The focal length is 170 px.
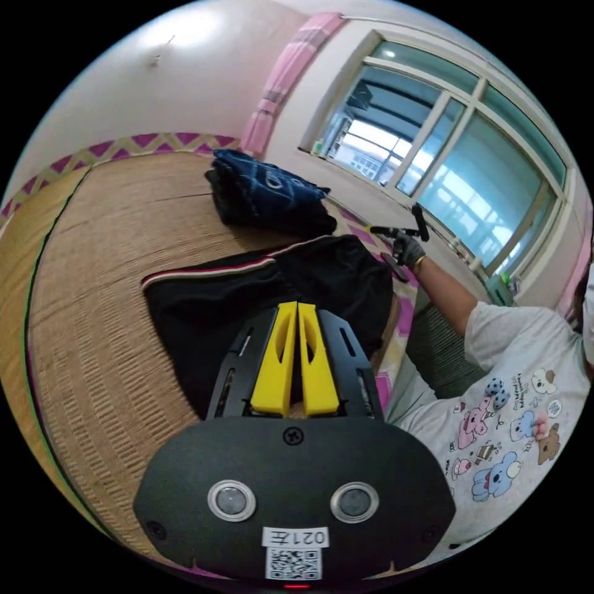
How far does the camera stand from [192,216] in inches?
17.39

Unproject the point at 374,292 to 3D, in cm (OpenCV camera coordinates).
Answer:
(20.9, -2.6, 47.2)

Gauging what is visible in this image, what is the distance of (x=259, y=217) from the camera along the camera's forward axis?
1.444ft

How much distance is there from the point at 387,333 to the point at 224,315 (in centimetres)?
42.0

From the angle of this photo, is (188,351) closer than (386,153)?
Yes

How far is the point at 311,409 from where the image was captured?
60mm

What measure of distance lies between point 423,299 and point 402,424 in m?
1.019

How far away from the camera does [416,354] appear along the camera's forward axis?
1.193 m

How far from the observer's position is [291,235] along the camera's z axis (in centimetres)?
56.0

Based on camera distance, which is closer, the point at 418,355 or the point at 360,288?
the point at 360,288

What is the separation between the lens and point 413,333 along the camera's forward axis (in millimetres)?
1176

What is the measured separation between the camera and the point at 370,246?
35.12 inches

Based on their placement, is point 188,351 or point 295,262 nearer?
point 188,351

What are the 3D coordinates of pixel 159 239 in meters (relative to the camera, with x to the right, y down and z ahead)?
(-0.353, -0.154, 0.337)

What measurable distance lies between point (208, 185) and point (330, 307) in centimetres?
78.3

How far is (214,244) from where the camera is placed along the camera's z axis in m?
0.398

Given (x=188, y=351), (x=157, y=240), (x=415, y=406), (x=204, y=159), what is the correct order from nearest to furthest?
(x=188, y=351) < (x=157, y=240) < (x=415, y=406) < (x=204, y=159)

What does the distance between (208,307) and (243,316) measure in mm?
61

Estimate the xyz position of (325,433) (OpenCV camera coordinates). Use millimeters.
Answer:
(8, 42, 46)

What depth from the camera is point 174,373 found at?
0.638 feet

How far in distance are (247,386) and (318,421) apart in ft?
0.109

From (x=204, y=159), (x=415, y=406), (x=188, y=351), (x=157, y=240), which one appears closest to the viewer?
(x=188, y=351)

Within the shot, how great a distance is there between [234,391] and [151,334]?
0.257 m
